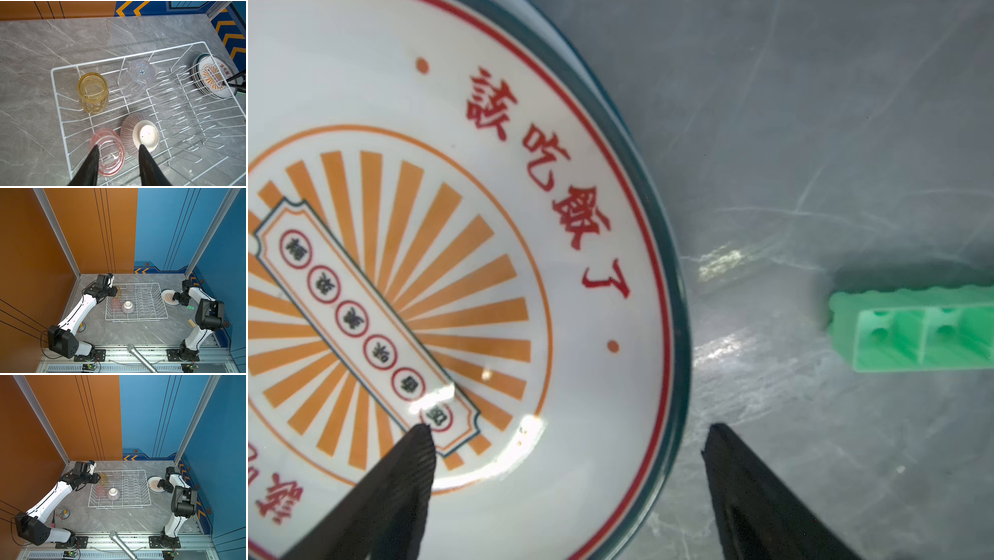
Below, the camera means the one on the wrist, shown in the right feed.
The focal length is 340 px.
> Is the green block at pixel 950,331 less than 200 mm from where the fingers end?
Yes
